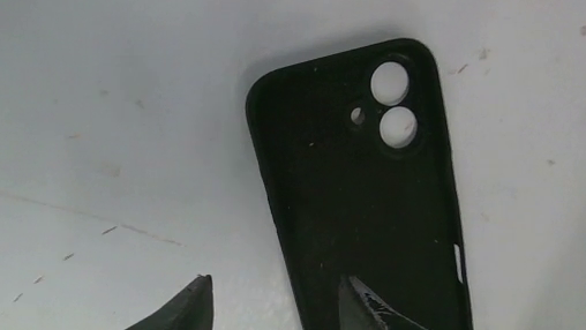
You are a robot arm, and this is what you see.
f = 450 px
Is the black phone case at pixel x=365, y=209 less than 91 mm from the gripper's fingertips? Return a boolean.
True

